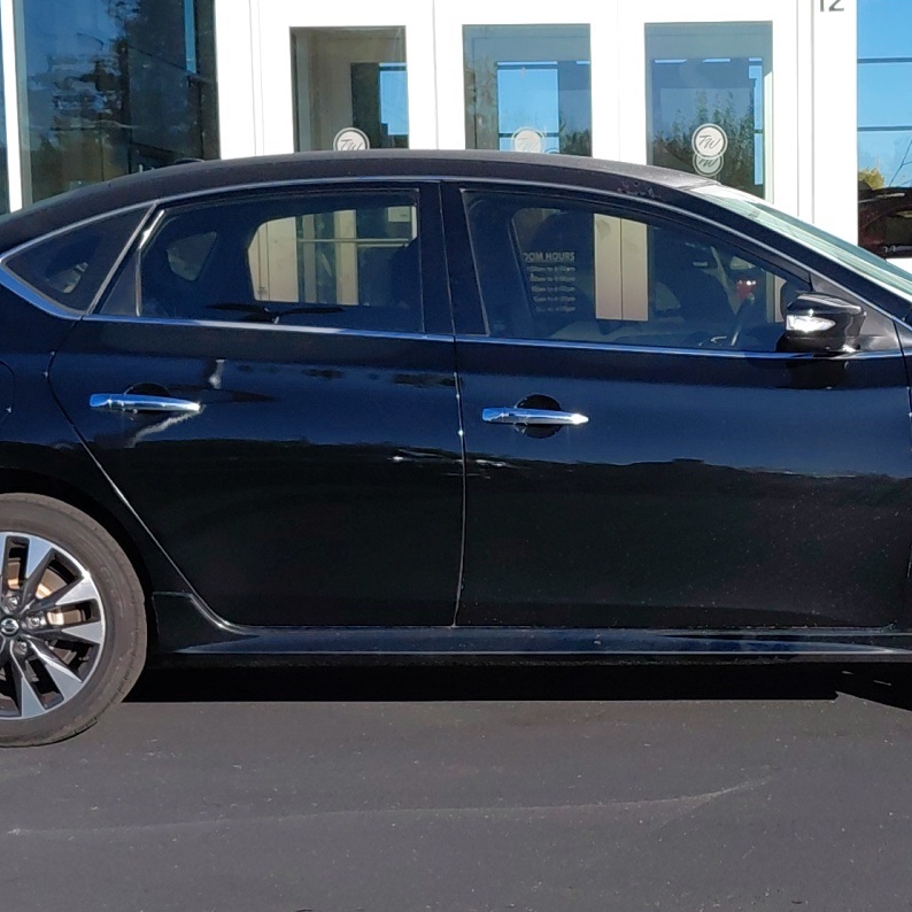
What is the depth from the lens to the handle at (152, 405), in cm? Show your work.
Edge pixels: (89, 400), (202, 408)
Real span across the view ~ 27.5 cm
Apparent span = sqrt((202 - 89)**2 + (408 - 400)**2) = 113 px
Focal length ~ 1330 px
Depth = focal length * real span / apparent span = 1330 * 27.5 / 113 = 323.7 cm
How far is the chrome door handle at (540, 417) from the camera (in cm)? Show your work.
Edge pixels: (480, 414), (587, 421)
Real span across the view ~ 25.8 cm
Apparent span = sqrt((587 - 480)**2 + (421 - 414)**2) = 107 px
Depth = focal length * real span / apparent span = 1330 * 25.8 / 107 = 320.7 cm
